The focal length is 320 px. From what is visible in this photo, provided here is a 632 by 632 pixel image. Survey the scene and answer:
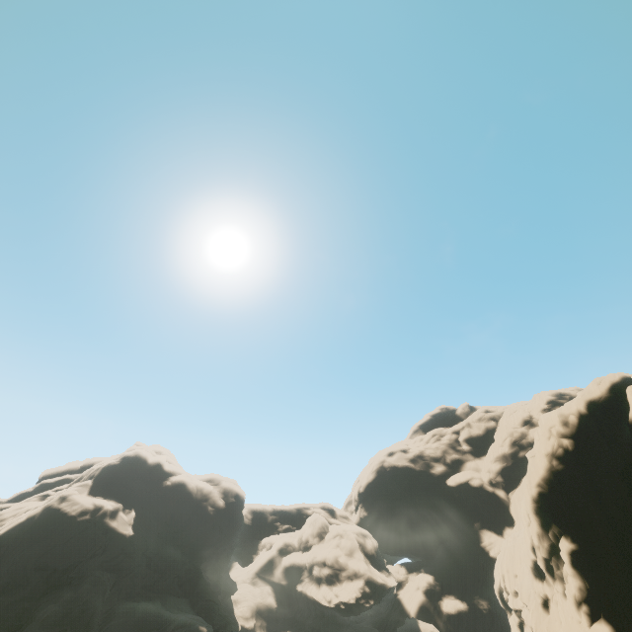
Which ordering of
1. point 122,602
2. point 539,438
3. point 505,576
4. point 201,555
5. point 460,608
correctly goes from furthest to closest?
1. point 460,608
2. point 201,555
3. point 122,602
4. point 505,576
5. point 539,438

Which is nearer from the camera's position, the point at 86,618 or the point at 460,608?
the point at 86,618

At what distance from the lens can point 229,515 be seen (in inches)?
2724

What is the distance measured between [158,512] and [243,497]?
19.7 meters

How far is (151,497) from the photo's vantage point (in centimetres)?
6316

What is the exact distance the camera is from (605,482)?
1073 inches

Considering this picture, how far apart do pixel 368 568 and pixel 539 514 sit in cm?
5795

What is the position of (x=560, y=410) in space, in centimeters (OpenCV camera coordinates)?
(2413, 931, 3120)

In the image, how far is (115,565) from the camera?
4950 cm

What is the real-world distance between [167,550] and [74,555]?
51.8 ft

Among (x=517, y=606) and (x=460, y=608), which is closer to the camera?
(x=517, y=606)

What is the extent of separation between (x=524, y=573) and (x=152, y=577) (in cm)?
5658

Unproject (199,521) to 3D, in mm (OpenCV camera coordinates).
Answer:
(-23729, 42107, 64625)

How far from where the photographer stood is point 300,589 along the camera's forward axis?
7481 centimetres

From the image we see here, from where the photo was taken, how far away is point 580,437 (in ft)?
94.8

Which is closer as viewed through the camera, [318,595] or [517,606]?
[517,606]

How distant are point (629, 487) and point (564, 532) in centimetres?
647

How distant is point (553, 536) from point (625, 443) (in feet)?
33.9

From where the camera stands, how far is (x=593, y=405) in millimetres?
29094

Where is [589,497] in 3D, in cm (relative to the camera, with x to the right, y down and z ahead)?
(2346, 1557, 2716)

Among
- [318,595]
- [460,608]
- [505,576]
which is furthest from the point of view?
[460,608]

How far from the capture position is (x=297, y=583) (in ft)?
255

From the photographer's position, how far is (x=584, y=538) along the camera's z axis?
2586 cm
